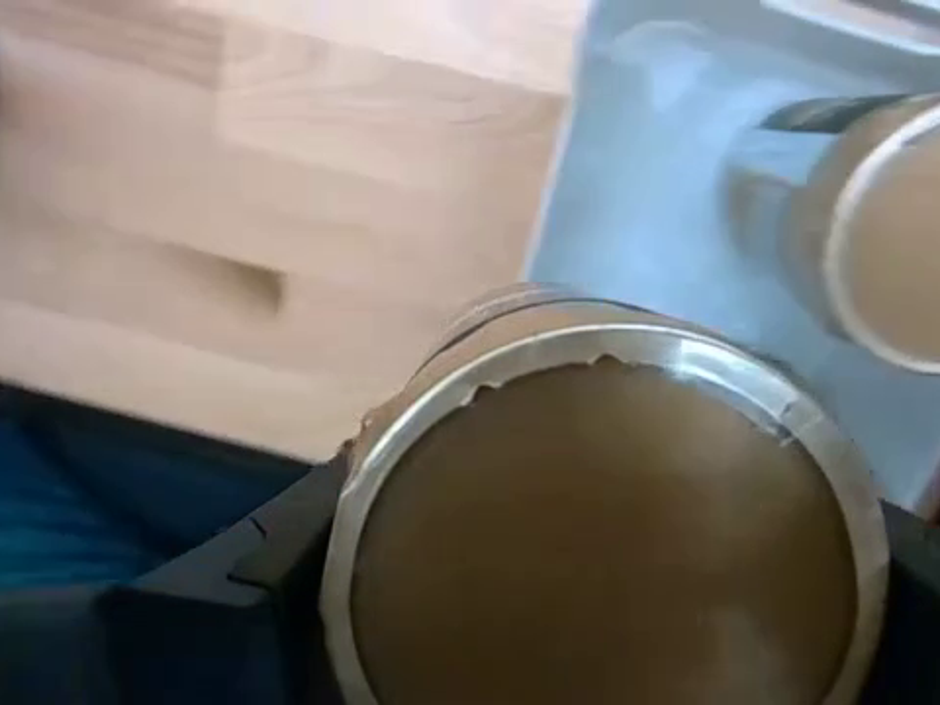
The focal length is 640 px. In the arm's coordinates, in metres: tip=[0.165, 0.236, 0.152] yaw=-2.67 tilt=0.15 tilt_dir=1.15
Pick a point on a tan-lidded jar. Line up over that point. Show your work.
Tan-lidded jar: at (598, 529)
Where the gripper would land: (575, 461)
Gap right in the picture ≈ 0.003 m
Gap up in the picture ≈ 0.017 m (measured parallel to the ground, though from here the point appears below the landing spot)
Picture right, in the arm's axes = (cos(yaw), sin(yaw)) = (cos(-2.67), sin(-2.67)) = (-0.891, -0.454)
Picture up, in the arm's axes = (-sin(yaw), cos(yaw)) = (0.454, -0.891)
Move = gap right × picture right + gap up × picture up = 0.003 × (-0.891, -0.454) + 0.017 × (0.454, -0.891) = (0.005, -0.017) m
New position = tip + move = (0.165, 0.236) + (0.005, -0.017) = (0.170, 0.219) m
Length of the move = √(0.005² + (-0.017)²) = 0.018 m
Lined up to begin with (within 0.02 m)? 0.018 < 0.02, so yes
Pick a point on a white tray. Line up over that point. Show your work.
White tray: at (668, 136)
Where the gripper would land: (575, 461)
Gap right in the picture ≈ 0.028 m
Gap up in the picture ≈ 0.034 m
Picture right, in the arm's axes = (cos(yaw), sin(yaw)) = (cos(-2.67), sin(-2.67)) = (-0.891, -0.454)
Picture up, in the arm's axes = (-sin(yaw), cos(yaw)) = (0.454, -0.891)
Move = gap right × picture right + gap up × picture up = 0.028 × (-0.891, -0.454) + 0.034 × (0.454, -0.891) = (-0.010, -0.043) m
New position = tip + move = (0.165, 0.236) + (-0.010, -0.043) = (0.155, 0.193) m
Length of the move = √((-0.010)² + (-0.043)²) = 0.044 m
Lined up to begin with (within 0.02 m)? 0.044 ≥ 0.02, so no
